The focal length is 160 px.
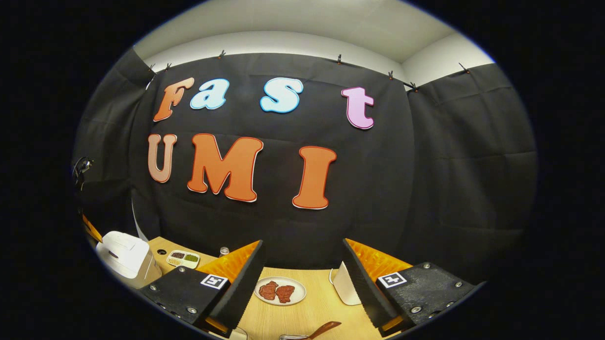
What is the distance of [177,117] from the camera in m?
0.547

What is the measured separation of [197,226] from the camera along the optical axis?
1.937 ft

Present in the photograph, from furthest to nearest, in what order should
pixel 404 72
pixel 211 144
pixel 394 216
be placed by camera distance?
pixel 404 72, pixel 394 216, pixel 211 144

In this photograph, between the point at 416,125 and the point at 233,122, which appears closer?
the point at 233,122

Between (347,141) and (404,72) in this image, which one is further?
(404,72)

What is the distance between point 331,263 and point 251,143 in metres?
0.746

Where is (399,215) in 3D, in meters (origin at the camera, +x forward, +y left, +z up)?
(0.679, -0.514, -0.272)

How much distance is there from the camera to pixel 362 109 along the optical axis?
0.681 m

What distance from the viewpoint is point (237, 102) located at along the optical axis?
60.2 cm

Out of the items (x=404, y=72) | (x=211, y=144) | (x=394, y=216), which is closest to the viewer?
(x=211, y=144)

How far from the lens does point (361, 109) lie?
680 millimetres

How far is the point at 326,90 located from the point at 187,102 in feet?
2.292

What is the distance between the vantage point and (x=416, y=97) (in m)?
0.705

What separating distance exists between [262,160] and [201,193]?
336mm

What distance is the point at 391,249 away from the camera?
0.667 metres

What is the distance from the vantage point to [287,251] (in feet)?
2.053

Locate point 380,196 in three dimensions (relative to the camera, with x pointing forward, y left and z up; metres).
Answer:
(0.672, -0.372, -0.143)

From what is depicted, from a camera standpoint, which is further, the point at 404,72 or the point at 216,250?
the point at 404,72

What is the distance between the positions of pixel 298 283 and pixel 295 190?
450mm

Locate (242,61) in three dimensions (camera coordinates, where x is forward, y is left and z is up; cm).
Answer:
(58.6, 31.5, 65.0)

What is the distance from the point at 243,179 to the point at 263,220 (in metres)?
0.214

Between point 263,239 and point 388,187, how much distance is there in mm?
647

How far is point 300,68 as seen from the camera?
0.650 metres
